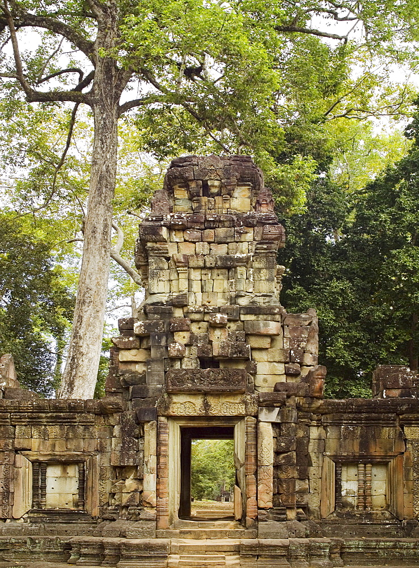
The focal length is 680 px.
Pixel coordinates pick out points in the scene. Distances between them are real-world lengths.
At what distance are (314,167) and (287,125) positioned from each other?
63.5 inches

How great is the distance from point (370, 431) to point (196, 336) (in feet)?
10.4

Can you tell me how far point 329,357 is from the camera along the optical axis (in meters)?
17.9

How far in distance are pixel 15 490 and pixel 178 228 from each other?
16.2ft

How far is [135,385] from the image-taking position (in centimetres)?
1041

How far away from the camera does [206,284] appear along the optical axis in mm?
10953

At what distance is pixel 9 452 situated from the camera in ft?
36.0

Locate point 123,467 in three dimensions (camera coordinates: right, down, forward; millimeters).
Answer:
(-1291, 2747, 10242)

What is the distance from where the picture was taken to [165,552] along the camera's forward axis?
31.2ft

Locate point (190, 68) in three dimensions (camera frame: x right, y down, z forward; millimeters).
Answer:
(-510, -5870, 18656)

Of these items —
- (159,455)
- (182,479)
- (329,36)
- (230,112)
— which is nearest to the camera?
(159,455)

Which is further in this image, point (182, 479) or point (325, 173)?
point (325, 173)

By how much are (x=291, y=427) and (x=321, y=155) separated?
12.0 metres

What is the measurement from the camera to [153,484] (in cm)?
1003

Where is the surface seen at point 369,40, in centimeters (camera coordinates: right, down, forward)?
(500, -757, 2131)

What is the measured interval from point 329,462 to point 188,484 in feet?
12.0

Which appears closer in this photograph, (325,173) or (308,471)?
(308,471)

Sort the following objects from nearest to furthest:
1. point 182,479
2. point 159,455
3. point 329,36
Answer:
point 159,455 → point 182,479 → point 329,36

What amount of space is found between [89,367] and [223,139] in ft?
23.7

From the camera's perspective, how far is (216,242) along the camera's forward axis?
1111 cm

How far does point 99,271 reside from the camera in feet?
55.2

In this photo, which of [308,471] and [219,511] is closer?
[308,471]

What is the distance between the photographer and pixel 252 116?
17812 millimetres
